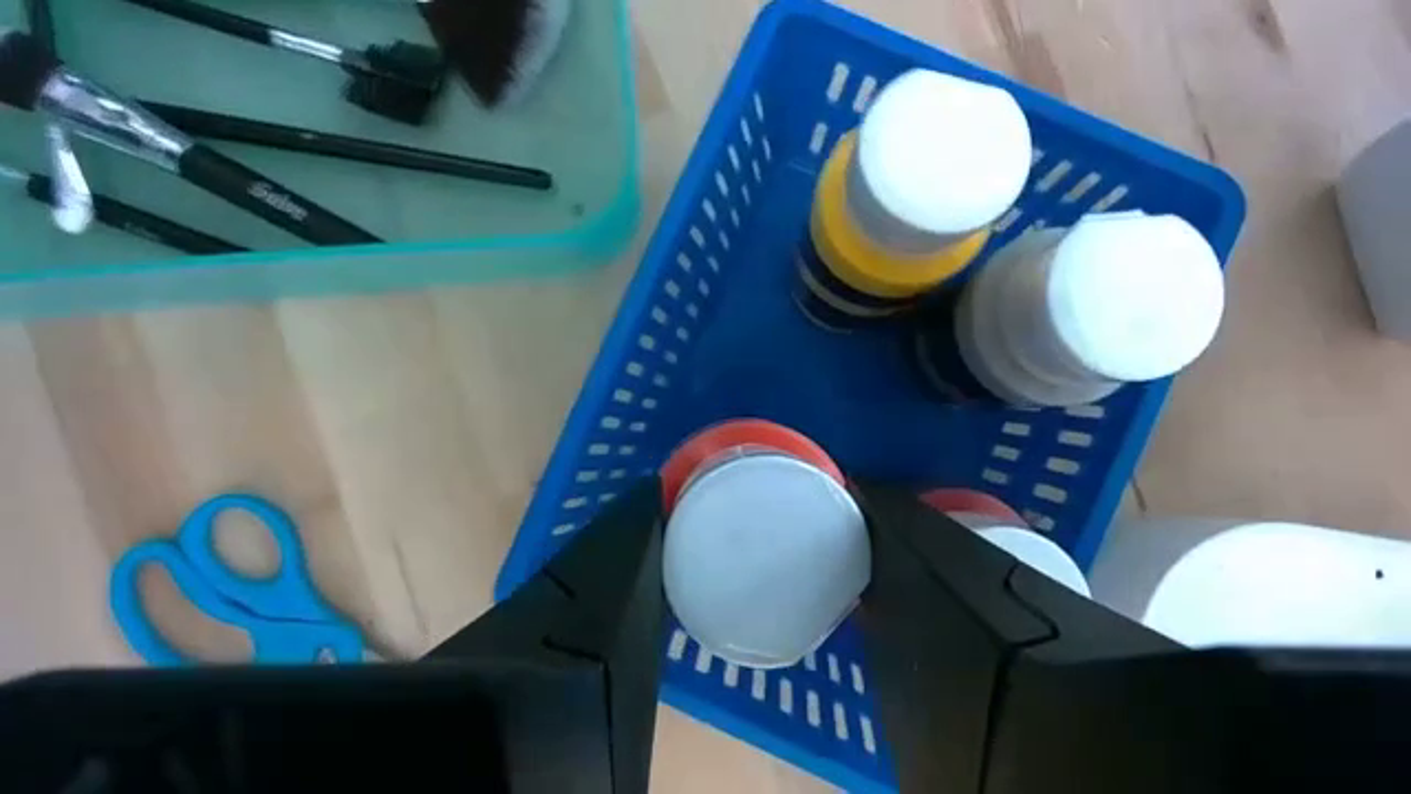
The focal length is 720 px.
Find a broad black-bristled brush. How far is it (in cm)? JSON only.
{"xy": [40, 87], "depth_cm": 20.8}
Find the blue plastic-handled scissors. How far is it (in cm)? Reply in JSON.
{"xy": [276, 607], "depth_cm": 21.1}
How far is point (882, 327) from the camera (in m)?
0.196
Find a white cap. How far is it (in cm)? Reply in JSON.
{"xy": [766, 550], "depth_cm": 8.9}
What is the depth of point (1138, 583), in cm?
13.2
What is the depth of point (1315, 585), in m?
0.126
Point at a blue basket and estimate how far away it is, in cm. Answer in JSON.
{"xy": [717, 353], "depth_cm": 21.0}
